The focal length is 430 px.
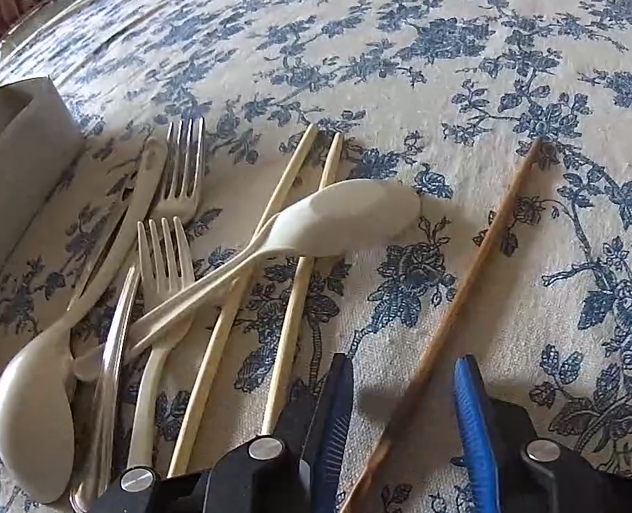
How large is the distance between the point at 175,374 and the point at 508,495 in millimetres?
119

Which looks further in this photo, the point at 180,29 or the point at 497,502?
the point at 180,29

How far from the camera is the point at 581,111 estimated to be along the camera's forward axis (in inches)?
7.07

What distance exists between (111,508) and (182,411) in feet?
0.240

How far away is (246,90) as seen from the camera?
241 millimetres

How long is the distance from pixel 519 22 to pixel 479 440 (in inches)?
10.96

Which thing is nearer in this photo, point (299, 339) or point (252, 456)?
point (252, 456)

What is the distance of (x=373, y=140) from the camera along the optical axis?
0.192m

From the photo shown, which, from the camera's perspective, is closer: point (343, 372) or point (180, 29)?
point (343, 372)

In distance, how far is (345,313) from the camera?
14.5cm

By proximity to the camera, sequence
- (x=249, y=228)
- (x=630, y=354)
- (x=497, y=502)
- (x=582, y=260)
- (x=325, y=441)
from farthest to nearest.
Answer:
(x=249, y=228) → (x=582, y=260) → (x=630, y=354) → (x=325, y=441) → (x=497, y=502)

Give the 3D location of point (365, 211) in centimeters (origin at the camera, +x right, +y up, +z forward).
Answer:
(1.7, 1.6, 15.1)

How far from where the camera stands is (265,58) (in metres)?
0.262

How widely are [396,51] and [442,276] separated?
0.161 meters

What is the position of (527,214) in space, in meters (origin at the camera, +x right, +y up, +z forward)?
(0.081, 0.017, 0.152)

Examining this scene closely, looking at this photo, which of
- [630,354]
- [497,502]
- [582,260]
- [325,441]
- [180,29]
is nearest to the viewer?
[497,502]

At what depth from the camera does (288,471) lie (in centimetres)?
7.7

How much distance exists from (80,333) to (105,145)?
0.134 meters

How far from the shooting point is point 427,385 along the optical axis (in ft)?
0.408

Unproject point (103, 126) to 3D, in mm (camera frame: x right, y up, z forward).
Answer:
(-151, 88, 263)

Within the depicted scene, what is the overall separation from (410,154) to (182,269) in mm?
108

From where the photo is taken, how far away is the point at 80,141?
24.8 cm

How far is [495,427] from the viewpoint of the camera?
0.268 ft
